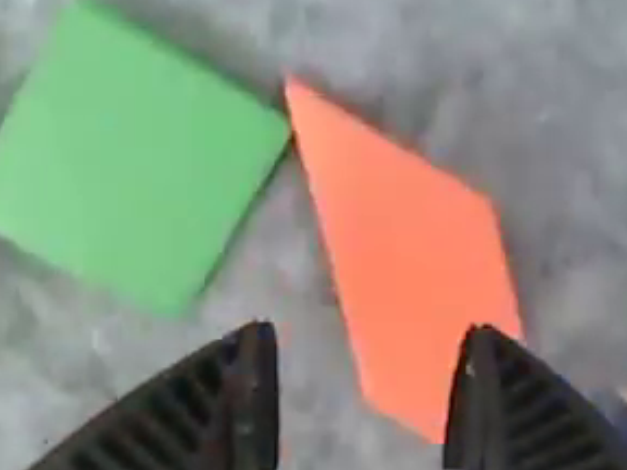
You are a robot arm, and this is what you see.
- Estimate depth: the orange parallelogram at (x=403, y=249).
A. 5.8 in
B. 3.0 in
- A
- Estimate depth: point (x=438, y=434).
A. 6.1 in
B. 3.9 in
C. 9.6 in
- A
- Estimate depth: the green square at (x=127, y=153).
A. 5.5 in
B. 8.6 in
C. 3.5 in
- A
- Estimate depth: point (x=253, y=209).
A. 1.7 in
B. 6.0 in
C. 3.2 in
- B
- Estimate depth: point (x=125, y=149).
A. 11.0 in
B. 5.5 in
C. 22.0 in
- B
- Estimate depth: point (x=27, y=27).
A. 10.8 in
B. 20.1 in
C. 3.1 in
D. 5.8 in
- D
